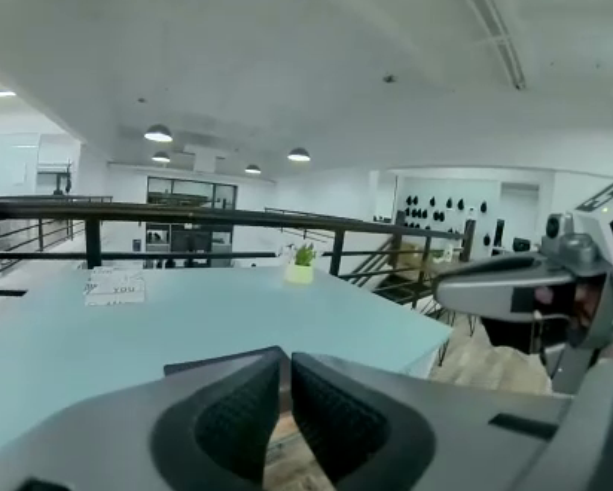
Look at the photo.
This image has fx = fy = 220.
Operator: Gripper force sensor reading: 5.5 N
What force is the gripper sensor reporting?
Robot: 5.5 N
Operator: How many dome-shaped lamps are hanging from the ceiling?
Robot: There are four dome-shaped lamps.
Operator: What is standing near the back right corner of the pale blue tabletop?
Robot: It is a small green plant in a pale pot.
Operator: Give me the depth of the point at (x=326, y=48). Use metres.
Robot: 2.60 m
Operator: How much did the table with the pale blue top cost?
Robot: I can't tell what the table cost from a photo.
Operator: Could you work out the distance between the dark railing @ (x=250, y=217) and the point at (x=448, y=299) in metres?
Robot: 1.04 m
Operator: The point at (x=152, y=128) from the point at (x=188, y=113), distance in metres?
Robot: 1.39 m
